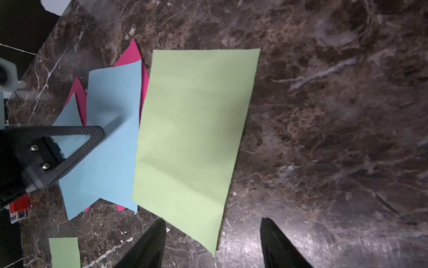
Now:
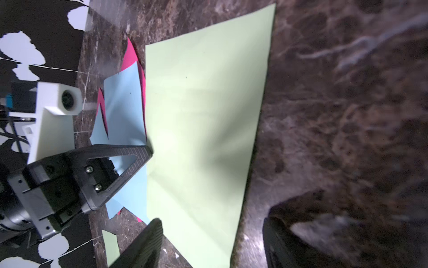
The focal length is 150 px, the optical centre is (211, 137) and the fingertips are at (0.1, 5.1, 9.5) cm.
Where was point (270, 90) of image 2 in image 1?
[256, 97]
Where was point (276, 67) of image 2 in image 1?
[260, 84]
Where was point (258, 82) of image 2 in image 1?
[247, 91]
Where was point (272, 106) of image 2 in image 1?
[256, 106]
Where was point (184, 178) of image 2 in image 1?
[182, 157]
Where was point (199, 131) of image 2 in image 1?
[200, 119]
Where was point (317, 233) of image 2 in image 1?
[279, 178]
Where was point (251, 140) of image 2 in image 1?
[241, 126]
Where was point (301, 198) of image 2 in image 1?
[271, 159]
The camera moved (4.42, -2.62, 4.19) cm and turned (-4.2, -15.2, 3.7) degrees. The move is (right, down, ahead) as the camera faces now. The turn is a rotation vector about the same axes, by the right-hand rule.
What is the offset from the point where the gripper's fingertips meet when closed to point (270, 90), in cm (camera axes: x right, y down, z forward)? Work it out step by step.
Match in image 1: (256, 97)
Lens distortion: small
With the camera's turn undone = (256, 97) rotated by (4.2, 15.2, -3.7) degrees = (303, 74)
Shift in x = 303 - 270 = 33 px
Pixels from centre = 303 - 211 = 92 px
Depth = (focal length * move right - pixels from centre * move ahead) / shift = (150 * 4.42 - 92 * 4.19) / 33 = (663 - 385.48) / 33 = 277.52 / 33 = 8.4 cm
Right of the camera = (x - centre x) * depth / focal length = (270 - 211) * 8.4 / 150 = 3.3 cm
Down from the camera = (y - centre y) * depth / focal length = (90 - 137) * 8.4 / 150 = -2.6 cm
Offset = (right, down, depth) - fingertips = (3.3, -2.6, 8.4) - (0.1, 5.1, 9.5) = (3.2, -7.7, -1.1) cm
Between the fingers? no
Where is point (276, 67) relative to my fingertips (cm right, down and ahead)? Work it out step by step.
Match in image 1: (260, 84)
Lens distortion: small
With the camera's turn undone = (260, 84) rotated by (4.2, 15.2, -3.7) degrees = (307, 58)
Shift in x = 307 - 276 = 31 px
Pixels from centre = 307 - 211 = 96 px
Depth = (focal length * move right - pixels from centre * move ahead) / shift = (150 * 4.42 - 96 * 4.19) / 31 = (663 - 402.24) / 31 = 260.76 / 31 = 8.4 cm
Right of the camera ≈ 3.7 cm
Down from the camera ≈ -3.7 cm
Offset = (right, down, depth) - fingertips = (3.7, -3.7, 8.4) - (0.1, 5.1, 9.5) = (3.6, -8.8, -1.1) cm
Between the fingers? no
